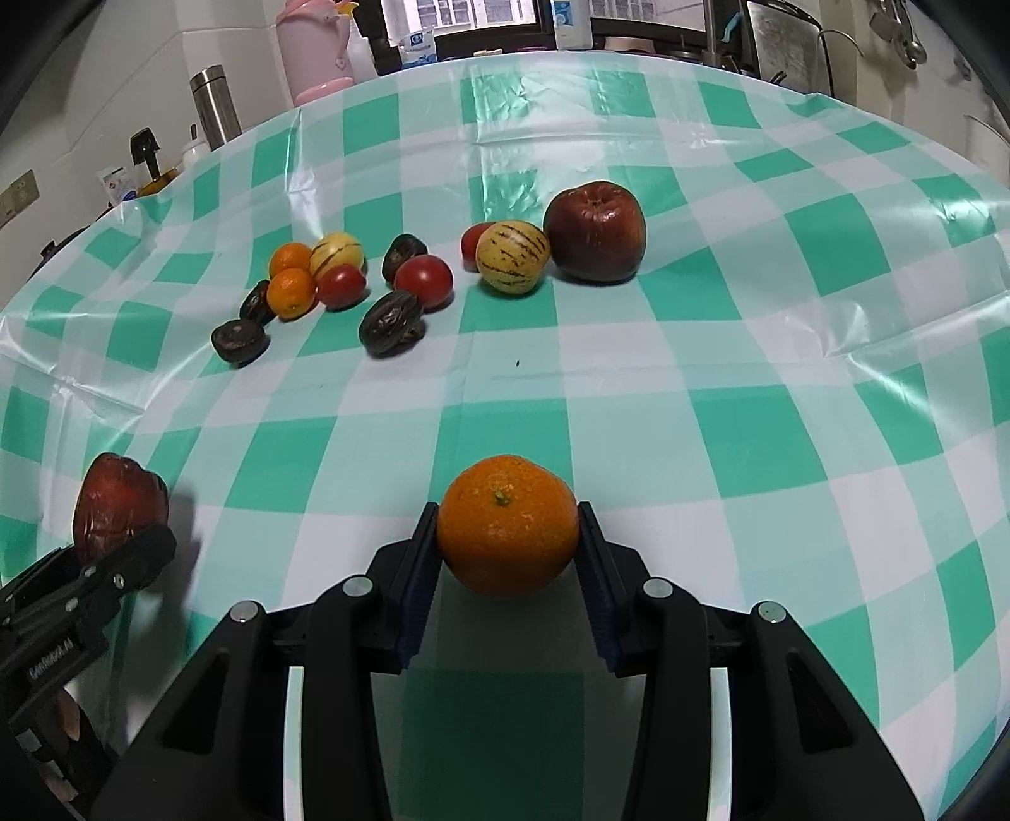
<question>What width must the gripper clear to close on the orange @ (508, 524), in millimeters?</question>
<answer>38 mm.</answer>
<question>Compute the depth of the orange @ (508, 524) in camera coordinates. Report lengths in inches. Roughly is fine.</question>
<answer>4 in.</answer>
